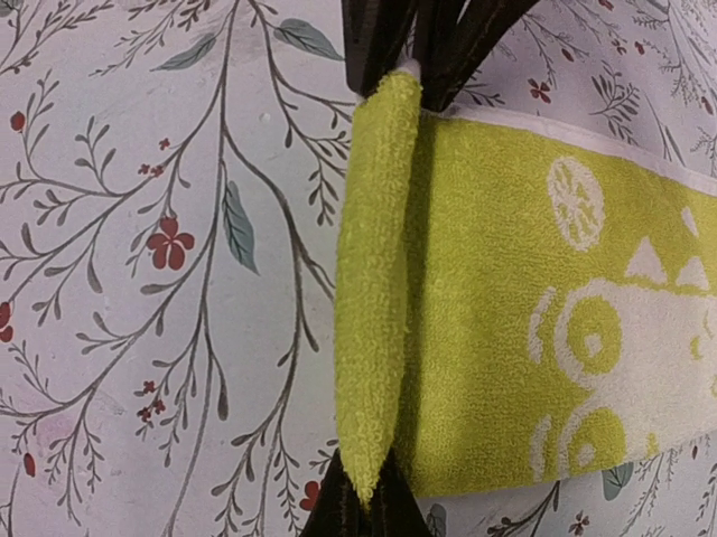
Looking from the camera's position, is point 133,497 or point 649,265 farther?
point 649,265

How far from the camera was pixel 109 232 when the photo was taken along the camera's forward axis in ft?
0.330

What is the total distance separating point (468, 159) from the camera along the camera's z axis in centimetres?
11.5

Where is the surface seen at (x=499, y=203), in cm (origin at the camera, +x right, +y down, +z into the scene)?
(4.4, -2.0, 11.4)

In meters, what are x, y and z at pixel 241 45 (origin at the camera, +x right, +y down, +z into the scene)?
(-0.043, -0.081, 0.119)

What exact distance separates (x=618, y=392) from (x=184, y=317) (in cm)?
14.5

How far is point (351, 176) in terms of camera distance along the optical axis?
0.095 m

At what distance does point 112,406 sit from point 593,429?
15.3cm

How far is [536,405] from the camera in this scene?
0.338 ft

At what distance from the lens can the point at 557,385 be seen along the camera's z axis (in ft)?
0.345

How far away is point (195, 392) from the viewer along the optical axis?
0.097m

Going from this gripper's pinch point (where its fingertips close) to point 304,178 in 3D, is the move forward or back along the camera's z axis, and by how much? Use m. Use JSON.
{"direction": "forward", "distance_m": 0.021}

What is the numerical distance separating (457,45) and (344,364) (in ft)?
0.287

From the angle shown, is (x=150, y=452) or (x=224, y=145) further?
(x=224, y=145)

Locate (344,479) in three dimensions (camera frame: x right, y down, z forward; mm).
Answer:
(-3, 46, 73)

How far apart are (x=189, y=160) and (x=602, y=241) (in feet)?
0.469

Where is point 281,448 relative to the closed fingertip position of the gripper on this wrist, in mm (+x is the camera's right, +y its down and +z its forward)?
(-24, 0, 5)

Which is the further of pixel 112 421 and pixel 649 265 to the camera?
pixel 649 265

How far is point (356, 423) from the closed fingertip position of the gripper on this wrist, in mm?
27

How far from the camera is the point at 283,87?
0.118 meters

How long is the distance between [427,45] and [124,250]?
0.366ft

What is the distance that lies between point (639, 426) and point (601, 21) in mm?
215

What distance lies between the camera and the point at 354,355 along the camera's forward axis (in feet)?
0.262

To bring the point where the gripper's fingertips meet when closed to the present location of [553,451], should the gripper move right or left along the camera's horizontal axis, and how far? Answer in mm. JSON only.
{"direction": "right", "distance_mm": 60}

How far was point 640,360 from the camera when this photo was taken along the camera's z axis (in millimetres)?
113
